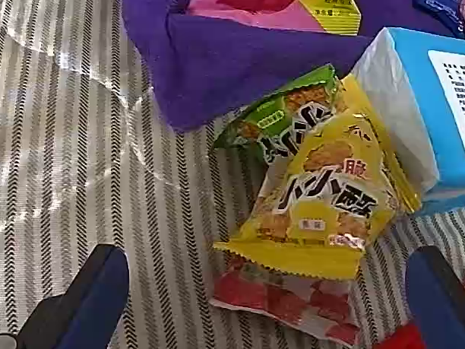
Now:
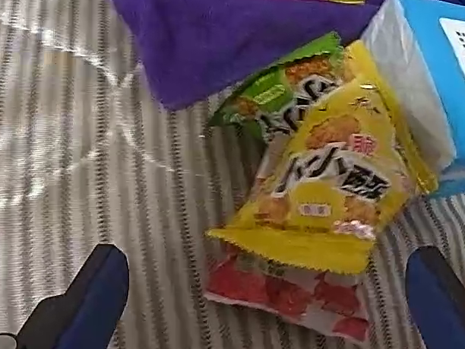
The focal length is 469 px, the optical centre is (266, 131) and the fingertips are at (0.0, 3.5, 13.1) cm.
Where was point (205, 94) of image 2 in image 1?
[210, 118]
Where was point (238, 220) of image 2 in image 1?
[241, 235]
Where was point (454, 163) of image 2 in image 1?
[438, 185]
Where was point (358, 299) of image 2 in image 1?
[349, 306]
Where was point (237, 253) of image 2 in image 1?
[241, 264]
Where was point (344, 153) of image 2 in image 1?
[338, 175]
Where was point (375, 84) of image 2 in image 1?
[366, 113]
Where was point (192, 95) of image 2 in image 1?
[199, 118]
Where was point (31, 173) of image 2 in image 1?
[50, 188]
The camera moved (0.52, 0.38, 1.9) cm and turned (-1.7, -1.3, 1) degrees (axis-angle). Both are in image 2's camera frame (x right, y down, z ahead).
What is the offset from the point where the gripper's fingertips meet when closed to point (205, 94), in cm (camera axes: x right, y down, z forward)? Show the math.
Match in image 1: (210, 118)
Lens distortion: small
Without the rotation = (210, 118) rotated by (1.7, 1.3, -1) degrees = (220, 105)
Disparity in x = 220 - 205 = 15 px
Pixels from centre = 220 - 266 = -46 px
Depth = (focal length × move right - pixels from centre × move ahead) / disparity = (469 × 0.52 - (-46) × 1.9) / 15 = (243.88 - (-87.4)) / 15 = 331.28 / 15 = 22.1 cm
Right of the camera = (x - centre x) × depth / focal length = (205 - 266) × 22.1 / 469 = -2.9 cm
Down from the camera = (y - centre y) × depth / focal length = (94 - 131) × 22.1 / 469 = -1.7 cm
Offset = (right, down, depth) - fingertips = (-2.9, -1.7, 22.1) - (0.0, 3.5, 13.1) = (-2.9, -5.2, 9.0) cm
Would closing now pinch that exact spot? no
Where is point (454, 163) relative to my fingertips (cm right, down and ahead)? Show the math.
Match in image 1: (438, 185)
Lens distortion: too large to triangulate
Estimated depth ≈ 18.6 cm
Right of the camera ≈ 7.9 cm
Down from the camera ≈ 1.4 cm
Offset = (right, down, depth) - fingertips = (7.9, 1.4, 18.6) - (0.0, 3.5, 13.1) = (7.9, -2.1, 5.5) cm
Would closing now pinch that exact spot? no
